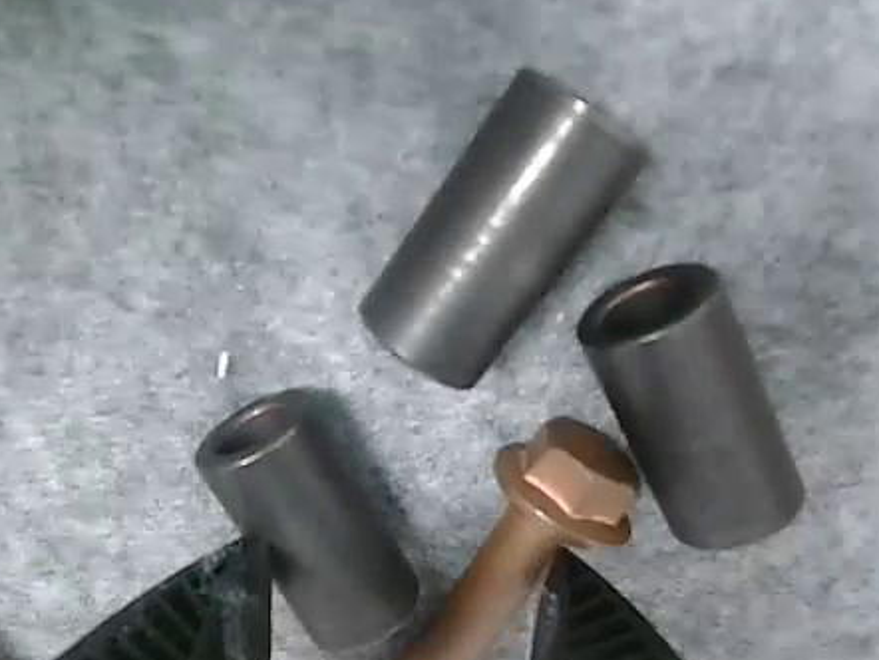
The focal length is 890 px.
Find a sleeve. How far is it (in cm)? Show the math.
Position in the image: (309, 519)
Opposite edges: (246, 406), (399, 632)
Apparent span = √((399 - 246)² + (632 - 406)²) = 273 px
Physical span ≈ 3.8 cm
Distance = focal length · physical span / apparent span = 890 · 3.8 / 273 = 12.4 cm
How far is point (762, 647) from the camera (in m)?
0.143
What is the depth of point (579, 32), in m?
0.104
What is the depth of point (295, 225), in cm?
11.4
